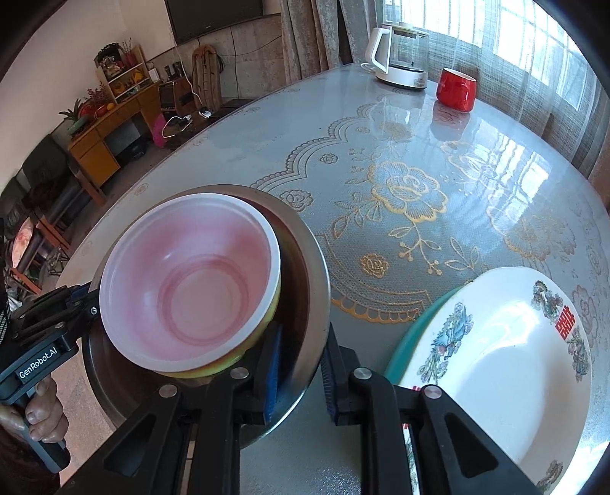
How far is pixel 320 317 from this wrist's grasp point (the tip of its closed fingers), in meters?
0.03

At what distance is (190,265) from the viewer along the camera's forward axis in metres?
0.16

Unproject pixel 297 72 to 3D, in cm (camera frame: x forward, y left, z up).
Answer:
(89.7, 1.5, 99.1)

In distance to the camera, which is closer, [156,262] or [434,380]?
[434,380]

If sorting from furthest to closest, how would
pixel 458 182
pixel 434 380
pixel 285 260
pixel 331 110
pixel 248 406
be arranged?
pixel 331 110, pixel 458 182, pixel 285 260, pixel 434 380, pixel 248 406

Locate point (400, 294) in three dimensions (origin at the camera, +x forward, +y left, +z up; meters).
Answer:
(0.160, -0.073, -0.021)

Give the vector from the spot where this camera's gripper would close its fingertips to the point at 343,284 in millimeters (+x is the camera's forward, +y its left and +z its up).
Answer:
(40, -31, 23)

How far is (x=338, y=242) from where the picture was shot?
18.8cm

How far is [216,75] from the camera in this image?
3.825 ft

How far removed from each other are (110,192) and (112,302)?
2.53m

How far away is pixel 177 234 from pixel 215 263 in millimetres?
35

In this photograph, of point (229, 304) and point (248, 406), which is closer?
point (248, 406)

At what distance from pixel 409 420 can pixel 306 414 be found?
0.09 m

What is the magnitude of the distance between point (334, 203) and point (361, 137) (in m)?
0.14

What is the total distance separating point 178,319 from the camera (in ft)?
0.48

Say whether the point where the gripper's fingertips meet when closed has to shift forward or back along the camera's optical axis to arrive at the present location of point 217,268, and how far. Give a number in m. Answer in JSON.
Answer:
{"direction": "forward", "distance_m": 0.030}

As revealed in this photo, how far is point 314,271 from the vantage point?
118 millimetres

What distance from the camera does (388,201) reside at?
0.679 ft

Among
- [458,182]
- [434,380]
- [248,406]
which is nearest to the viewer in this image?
[248,406]

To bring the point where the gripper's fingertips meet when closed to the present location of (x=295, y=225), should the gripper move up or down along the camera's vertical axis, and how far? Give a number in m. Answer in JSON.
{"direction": "up", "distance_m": 0.060}

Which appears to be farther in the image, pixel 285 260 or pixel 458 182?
pixel 458 182

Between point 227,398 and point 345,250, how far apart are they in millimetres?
145

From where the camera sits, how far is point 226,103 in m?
1.31

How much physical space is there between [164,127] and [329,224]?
1841 mm

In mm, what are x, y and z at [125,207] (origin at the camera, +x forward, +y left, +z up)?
(256, 246, 82)

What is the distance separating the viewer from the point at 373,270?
17.3 cm

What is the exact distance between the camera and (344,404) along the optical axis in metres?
0.07
